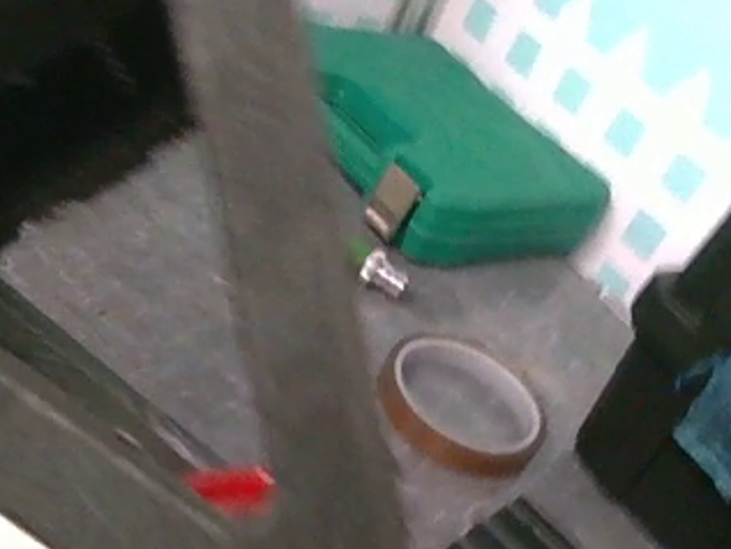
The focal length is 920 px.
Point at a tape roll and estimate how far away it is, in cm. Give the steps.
Location: (480, 388)
Edges: (387, 357), (533, 454)
Apparent size = √((533 − 387)² + (454 − 357)²) = 175 px
Actual size ≈ 8.9 cm
Depth = focal length × actual size / apparent size = 920 × 8.9 / 175 = 46.8 cm
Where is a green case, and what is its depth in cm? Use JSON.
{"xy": [506, 194], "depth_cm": 59.5}
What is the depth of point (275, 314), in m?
0.07
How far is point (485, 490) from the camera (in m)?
0.45
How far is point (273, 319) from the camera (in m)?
0.07
